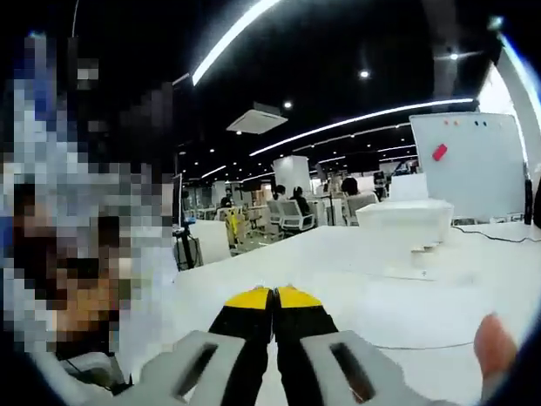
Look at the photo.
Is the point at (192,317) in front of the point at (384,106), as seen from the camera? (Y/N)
Y
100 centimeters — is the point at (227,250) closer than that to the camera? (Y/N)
N
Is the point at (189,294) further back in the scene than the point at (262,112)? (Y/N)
N
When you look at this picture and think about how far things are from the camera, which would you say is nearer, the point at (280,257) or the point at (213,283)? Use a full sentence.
Of the point at (280,257) and the point at (213,283), nearest the camera position is the point at (213,283).
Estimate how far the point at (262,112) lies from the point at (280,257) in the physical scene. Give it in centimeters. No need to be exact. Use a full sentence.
Going straight from the point at (280,257) to the point at (262,112) covers 299 centimeters.
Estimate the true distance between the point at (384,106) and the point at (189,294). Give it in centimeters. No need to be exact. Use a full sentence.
The straight-line distance between the point at (384,106) and the point at (189,294) is 456 centimeters.
